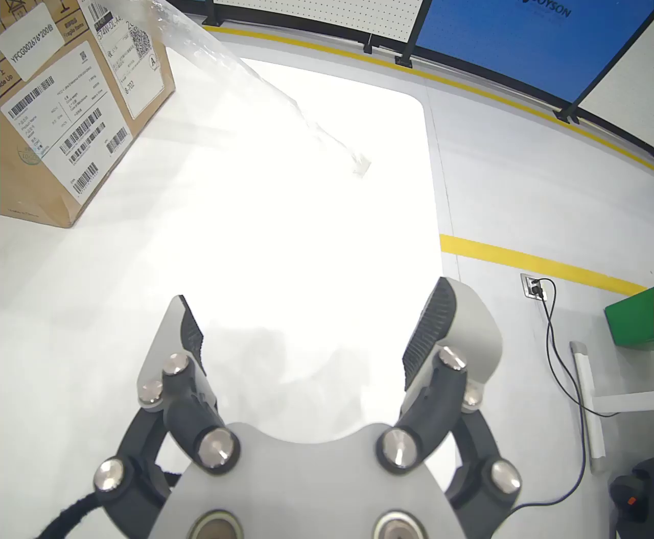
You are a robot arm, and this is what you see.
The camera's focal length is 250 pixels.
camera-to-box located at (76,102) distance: 7.0 inches
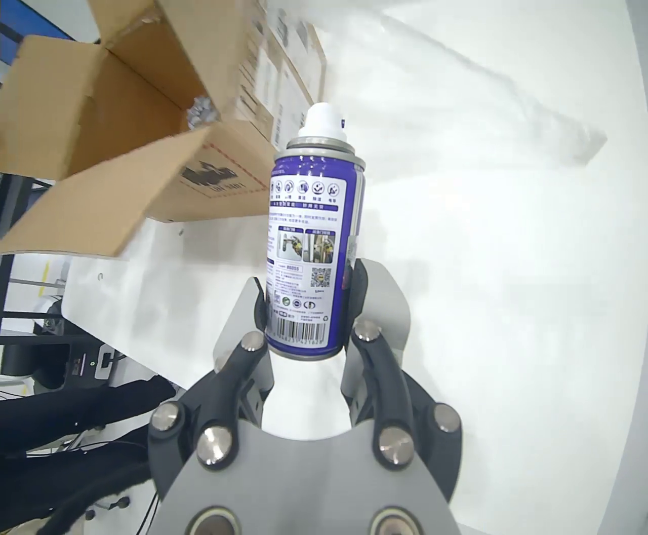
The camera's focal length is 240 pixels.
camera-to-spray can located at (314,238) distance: 3.8 inches
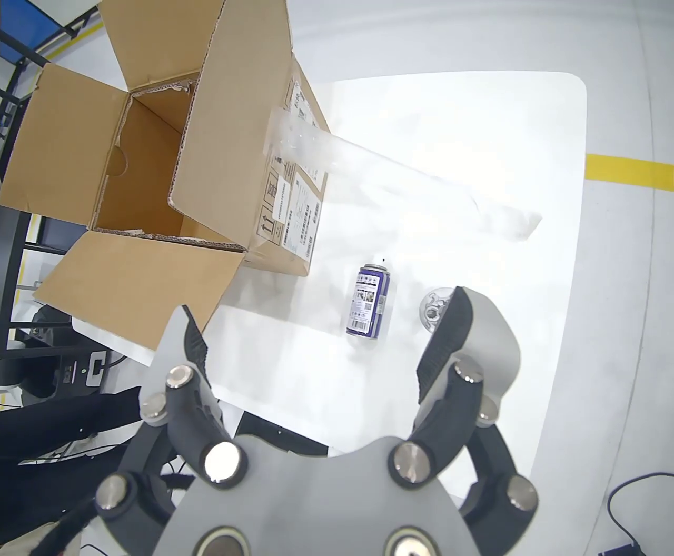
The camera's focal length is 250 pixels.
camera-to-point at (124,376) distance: 54.1 inches
